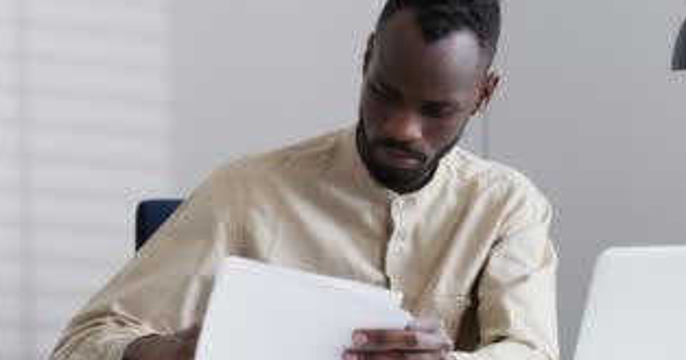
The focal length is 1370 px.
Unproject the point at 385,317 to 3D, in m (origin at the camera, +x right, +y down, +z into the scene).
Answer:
(0.04, 0.12, 1.21)

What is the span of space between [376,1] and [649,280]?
2.09 meters

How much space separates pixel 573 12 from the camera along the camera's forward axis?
2809 millimetres

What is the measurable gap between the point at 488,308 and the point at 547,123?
4.25ft

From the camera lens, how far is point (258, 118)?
9.91 ft

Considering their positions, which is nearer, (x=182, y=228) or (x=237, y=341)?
(x=237, y=341)

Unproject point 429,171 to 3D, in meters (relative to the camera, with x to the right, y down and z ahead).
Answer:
(0.11, -0.01, 1.68)

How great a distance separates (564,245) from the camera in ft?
9.34

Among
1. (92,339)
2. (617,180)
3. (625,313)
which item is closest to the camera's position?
(625,313)

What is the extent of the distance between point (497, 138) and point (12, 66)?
3.51 ft

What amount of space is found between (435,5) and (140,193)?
1.43m

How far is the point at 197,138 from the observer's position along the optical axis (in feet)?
9.64

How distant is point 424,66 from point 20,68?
4.68 feet

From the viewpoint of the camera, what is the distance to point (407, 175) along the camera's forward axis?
1.64 meters

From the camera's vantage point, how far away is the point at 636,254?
1.14 m

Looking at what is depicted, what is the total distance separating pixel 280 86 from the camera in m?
3.05

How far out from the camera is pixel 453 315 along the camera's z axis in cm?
168

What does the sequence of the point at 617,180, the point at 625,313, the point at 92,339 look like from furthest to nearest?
1. the point at 617,180
2. the point at 92,339
3. the point at 625,313

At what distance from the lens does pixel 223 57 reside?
2.97m

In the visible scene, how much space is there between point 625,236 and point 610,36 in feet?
1.30

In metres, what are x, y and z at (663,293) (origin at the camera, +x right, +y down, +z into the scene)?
(0.27, 0.10, 1.16)

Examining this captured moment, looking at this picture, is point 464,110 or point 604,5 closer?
point 464,110
